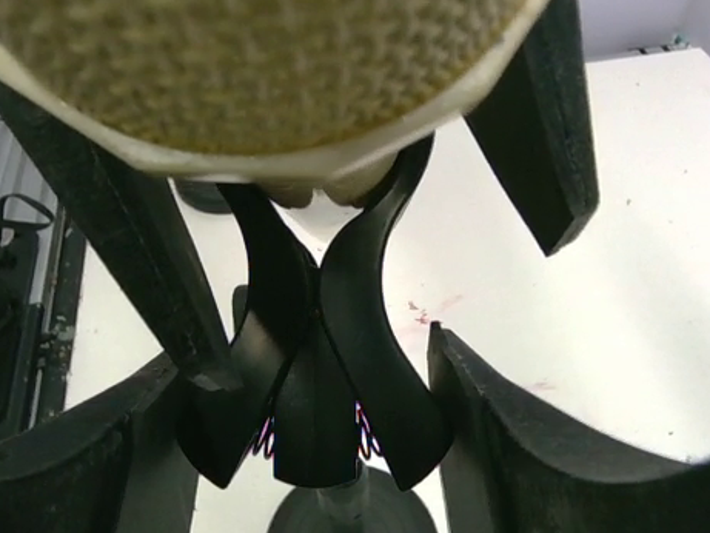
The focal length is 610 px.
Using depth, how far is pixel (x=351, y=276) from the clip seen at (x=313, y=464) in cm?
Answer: 4.2
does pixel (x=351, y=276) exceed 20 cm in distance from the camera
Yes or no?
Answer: No
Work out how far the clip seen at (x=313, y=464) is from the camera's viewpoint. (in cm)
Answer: 12.9
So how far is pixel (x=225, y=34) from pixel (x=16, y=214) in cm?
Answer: 63.0
